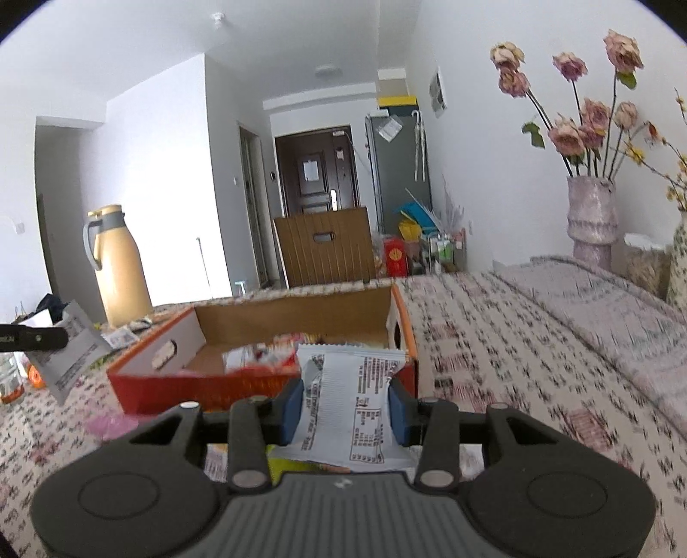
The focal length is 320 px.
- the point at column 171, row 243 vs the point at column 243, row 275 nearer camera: the point at column 171, row 243
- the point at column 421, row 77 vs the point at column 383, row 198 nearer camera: the point at column 421, row 77
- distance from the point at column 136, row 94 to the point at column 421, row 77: 9.3 ft
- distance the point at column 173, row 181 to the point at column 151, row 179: 0.9 ft
